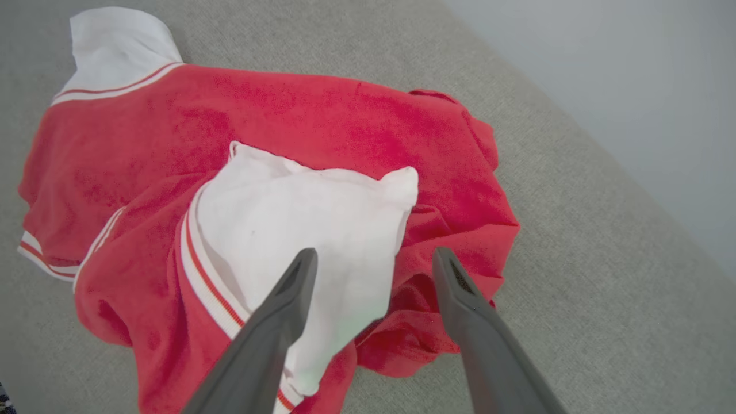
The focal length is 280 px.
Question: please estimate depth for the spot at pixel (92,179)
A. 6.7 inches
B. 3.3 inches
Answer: A

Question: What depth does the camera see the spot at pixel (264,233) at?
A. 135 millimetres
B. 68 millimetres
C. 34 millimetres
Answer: A

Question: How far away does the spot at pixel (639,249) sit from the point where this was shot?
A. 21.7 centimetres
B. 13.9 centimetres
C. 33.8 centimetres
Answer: A

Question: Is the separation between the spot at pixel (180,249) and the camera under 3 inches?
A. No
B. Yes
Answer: A

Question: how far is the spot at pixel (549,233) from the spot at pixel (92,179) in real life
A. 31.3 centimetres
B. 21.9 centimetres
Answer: A

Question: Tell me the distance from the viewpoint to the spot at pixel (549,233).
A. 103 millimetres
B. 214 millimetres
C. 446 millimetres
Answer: B

